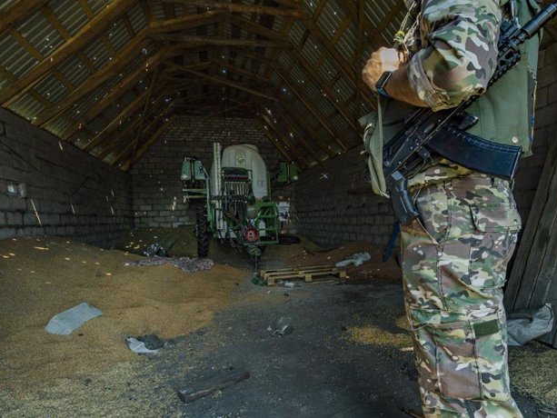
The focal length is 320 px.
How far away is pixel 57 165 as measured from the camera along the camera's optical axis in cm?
579

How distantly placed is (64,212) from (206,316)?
4.38m

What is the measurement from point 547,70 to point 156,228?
996 centimetres

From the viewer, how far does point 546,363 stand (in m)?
1.93

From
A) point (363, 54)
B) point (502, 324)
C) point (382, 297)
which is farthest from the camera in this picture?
point (363, 54)

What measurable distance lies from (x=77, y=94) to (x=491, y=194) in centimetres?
605

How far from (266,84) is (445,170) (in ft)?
27.8

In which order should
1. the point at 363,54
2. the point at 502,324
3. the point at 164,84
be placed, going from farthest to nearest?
the point at 164,84 > the point at 363,54 > the point at 502,324

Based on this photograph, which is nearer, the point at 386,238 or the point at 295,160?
the point at 386,238

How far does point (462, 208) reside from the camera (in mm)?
1064

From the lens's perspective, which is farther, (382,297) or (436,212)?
(382,297)

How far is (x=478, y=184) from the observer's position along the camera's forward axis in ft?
3.52

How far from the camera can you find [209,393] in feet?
5.74

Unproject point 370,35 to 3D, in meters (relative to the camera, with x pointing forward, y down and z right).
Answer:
(4.91, -2.63, 1.39)

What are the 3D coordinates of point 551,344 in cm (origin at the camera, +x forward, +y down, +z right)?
(214, 88, 177)

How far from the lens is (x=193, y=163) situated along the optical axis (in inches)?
276

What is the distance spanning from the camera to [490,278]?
103 cm

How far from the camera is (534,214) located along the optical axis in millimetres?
2606

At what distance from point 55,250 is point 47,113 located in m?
2.39

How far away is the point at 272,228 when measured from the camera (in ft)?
21.1

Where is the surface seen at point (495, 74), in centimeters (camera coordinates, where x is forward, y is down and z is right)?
(108, -44, 71)

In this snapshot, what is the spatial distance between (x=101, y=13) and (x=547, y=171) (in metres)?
5.44

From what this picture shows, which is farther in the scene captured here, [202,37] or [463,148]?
[202,37]
